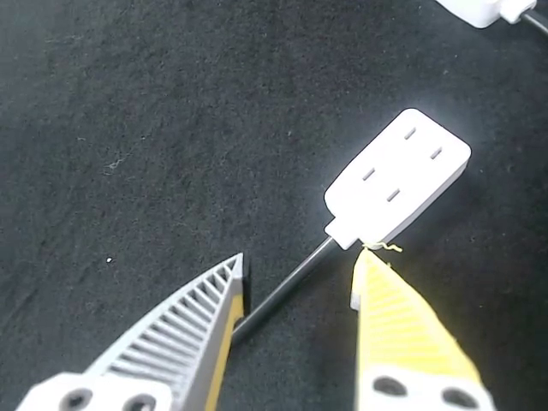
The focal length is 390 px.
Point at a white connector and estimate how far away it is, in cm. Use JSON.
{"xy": [415, 158], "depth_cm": 14.0}
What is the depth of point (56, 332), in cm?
18.2
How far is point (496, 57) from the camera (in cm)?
16.4
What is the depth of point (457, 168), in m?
0.137
